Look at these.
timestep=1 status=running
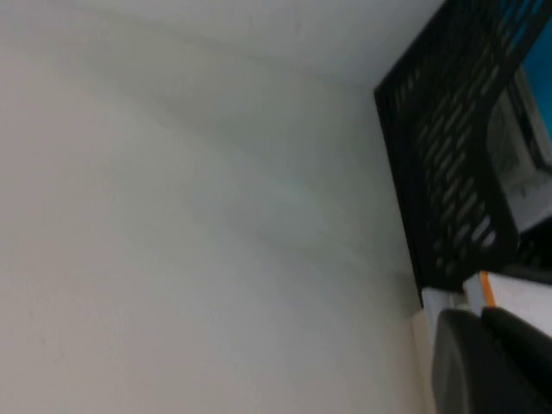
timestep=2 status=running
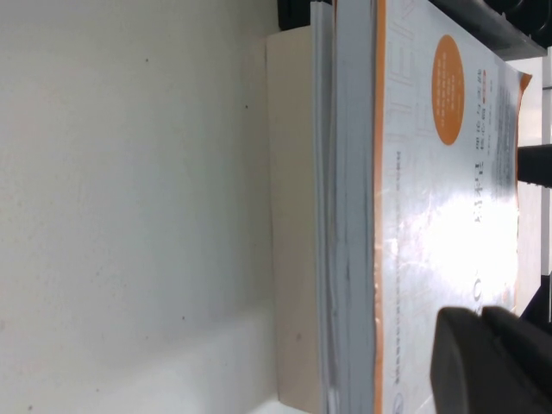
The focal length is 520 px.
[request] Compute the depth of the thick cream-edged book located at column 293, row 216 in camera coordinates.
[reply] approx. 28.3 cm
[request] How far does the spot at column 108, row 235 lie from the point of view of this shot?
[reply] approx. 20.9 cm
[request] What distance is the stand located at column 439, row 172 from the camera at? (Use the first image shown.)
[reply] approx. 46.9 cm
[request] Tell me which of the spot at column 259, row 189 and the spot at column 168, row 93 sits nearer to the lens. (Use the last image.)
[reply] the spot at column 168, row 93
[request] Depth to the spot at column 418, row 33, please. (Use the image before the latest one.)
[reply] approx. 53.4 cm
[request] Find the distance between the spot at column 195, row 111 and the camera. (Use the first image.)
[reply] approx. 48.2 cm
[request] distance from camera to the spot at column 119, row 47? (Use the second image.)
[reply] approx. 21.5 cm
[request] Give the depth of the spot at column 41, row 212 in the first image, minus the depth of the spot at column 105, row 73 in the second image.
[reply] 15.3 cm
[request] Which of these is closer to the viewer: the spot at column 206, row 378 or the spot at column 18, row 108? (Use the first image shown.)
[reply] the spot at column 206, row 378
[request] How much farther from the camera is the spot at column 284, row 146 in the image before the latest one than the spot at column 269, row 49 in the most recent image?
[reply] 21.5 cm
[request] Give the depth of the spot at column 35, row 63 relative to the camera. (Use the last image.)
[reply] approx. 18.7 cm
